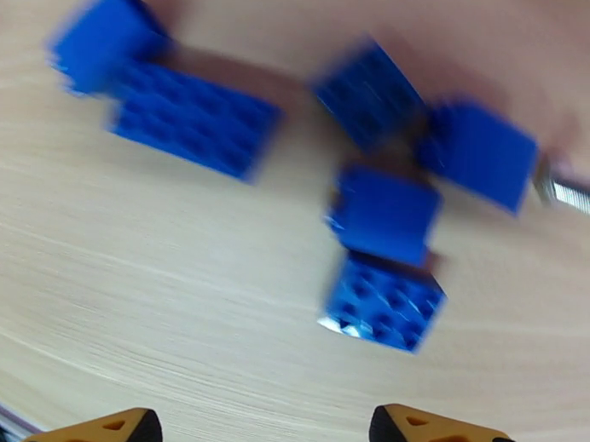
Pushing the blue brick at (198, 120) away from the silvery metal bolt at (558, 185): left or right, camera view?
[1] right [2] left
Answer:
2
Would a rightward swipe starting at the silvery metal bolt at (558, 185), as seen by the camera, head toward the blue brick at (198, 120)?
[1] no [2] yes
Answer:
1
